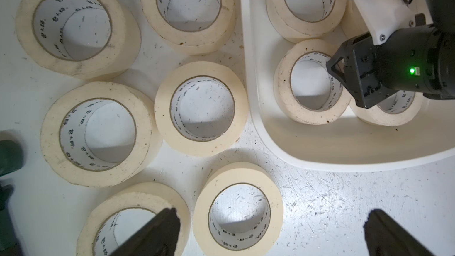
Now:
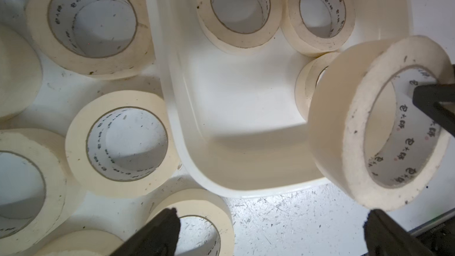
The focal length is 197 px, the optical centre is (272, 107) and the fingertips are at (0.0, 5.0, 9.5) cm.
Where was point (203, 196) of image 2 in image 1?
[258, 168]
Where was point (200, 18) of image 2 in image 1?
[272, 5]
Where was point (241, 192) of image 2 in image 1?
[301, 162]
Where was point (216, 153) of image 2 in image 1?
[279, 123]
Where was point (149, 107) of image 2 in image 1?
[223, 78]
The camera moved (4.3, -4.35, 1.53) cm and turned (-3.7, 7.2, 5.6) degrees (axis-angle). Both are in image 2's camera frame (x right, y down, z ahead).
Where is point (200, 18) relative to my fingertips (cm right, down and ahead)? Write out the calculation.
Same point in image 1: (272, 5)
Lens distortion: small
Corrected for the turn = (272, 5) rotated by (3.7, -7.2, -5.6) degrees = (236, -11)
Shift in x = 236 − 200 = 36 px
Pixels from centre = 236 − 272 = -36 px
Depth = (focal length × move right − pixels from centre × move ahead) / shift = (197 × 4.3 − (-36) × 1.53) / 36 = (847.1 − (-55.08)) / 36 = 902.18 / 36 = 25.1 cm
Right of the camera ≈ -9.2 cm
Down from the camera ≈ -10.7 cm
From the fingertips = (right, down, depth) − fingertips = (-9.2, -10.7, 25.1) − (0.0, 5.0, 9.5) = (-9.2, -15.7, 15.6) cm
Would closing now pinch that exact spot? no
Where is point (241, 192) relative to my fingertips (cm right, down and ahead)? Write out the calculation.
Same point in image 1: (301, 162)
Lens distortion: small
Corrected for the turn = (301, 162) rotated by (3.7, -7.2, -5.6) degrees = (280, 146)
Shift in y = 146 − 192 = -46 px
Pixels from centre = 146 − 107 = 39 px
Depth = (focal length × move down − pixels from centre × move ahead) / shift = (197 × (-4.35) − 39 × 1.53) / (-46) = (-856.95 − 59.67) / (-46) = -916.62 / (-46) = 19.9 cm
Right of the camera ≈ -3.1 cm
Down from the camera ≈ 8.0 cm
From the fingertips = (right, down, depth) − fingertips = (-3.1, 8.0, 19.9) − (0.0, 5.0, 9.5) = (-3.1, 3.0, 10.4) cm
Would closing now pinch that exact spot? no
